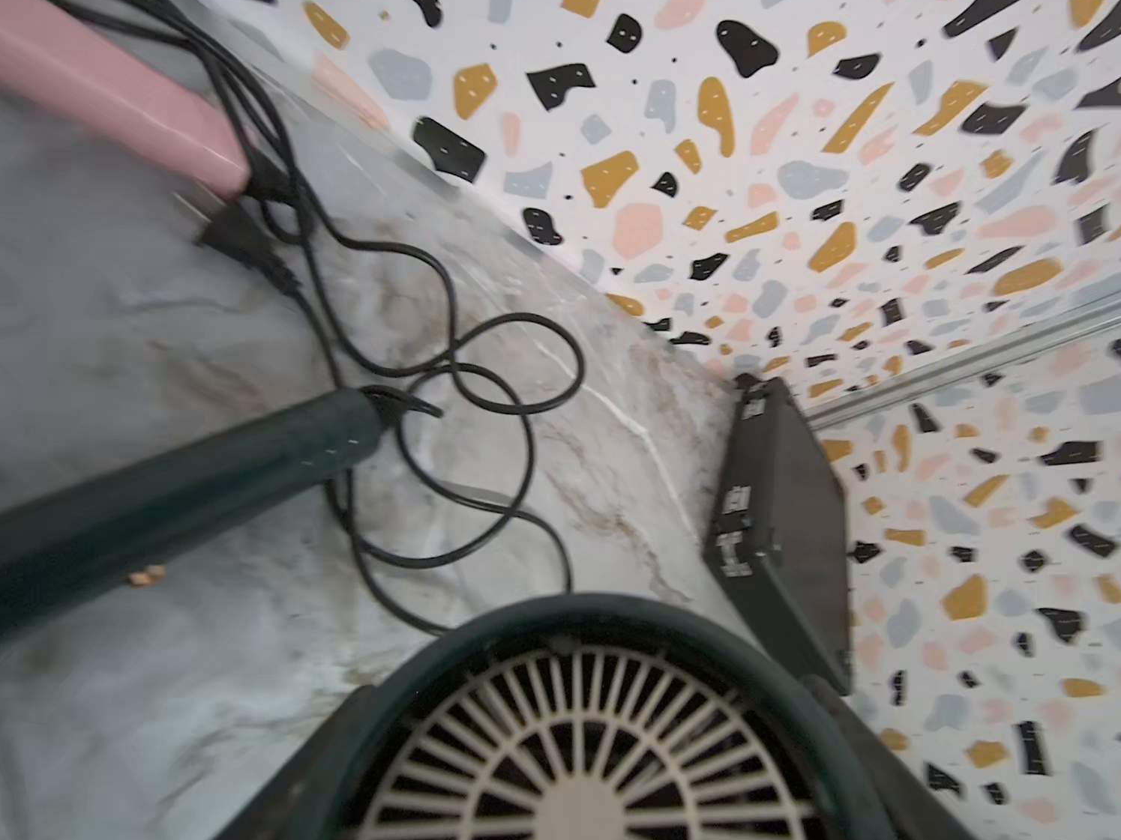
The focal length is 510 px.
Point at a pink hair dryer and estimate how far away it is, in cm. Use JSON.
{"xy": [11, 43], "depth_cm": 17.8}
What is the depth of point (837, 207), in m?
0.476
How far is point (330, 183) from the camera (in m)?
0.297
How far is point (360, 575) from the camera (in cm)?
24.1
